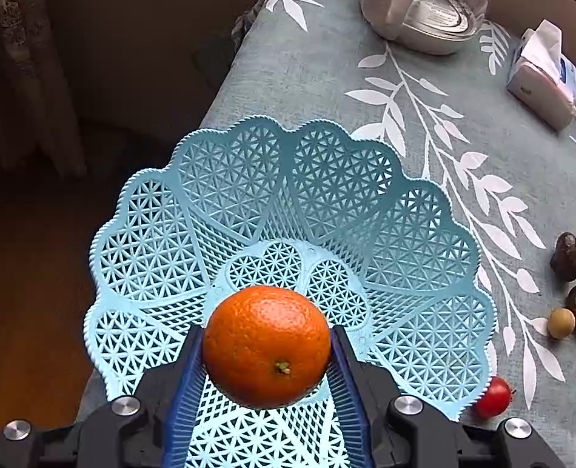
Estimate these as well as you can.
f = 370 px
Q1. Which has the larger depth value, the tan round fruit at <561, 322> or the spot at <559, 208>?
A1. The spot at <559, 208>.

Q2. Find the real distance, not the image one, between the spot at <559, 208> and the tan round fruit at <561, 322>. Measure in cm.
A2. Approx. 13.1 centimeters.

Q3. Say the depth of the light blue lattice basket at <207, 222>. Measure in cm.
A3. Approx. 21.5 centimeters.

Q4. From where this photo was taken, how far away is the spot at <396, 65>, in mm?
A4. Approx. 344 millimeters.

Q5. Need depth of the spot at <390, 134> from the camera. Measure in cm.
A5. Approx. 29.5 centimeters.

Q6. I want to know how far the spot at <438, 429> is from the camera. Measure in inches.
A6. Approx. 2.7 inches.

